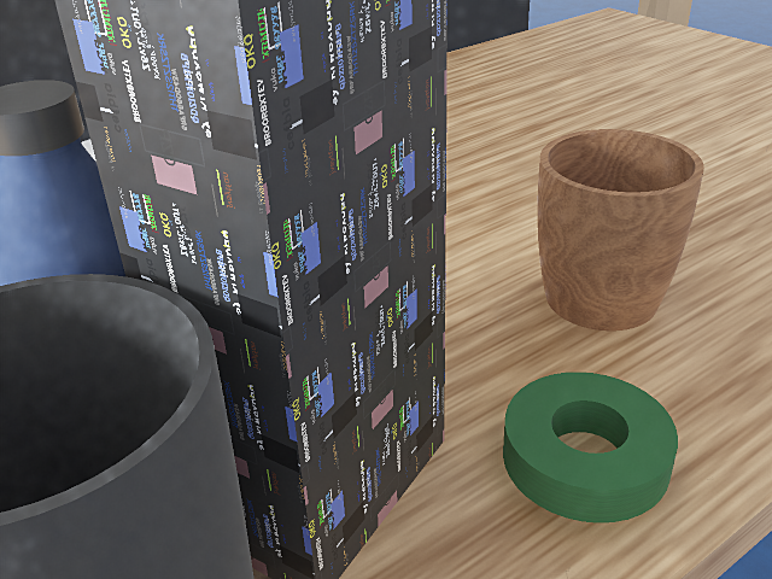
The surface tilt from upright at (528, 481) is 0°.
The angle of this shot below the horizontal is 34°.
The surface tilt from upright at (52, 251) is 22°.
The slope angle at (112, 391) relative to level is 89°.
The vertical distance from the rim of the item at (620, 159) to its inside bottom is 8.2 centimeters.
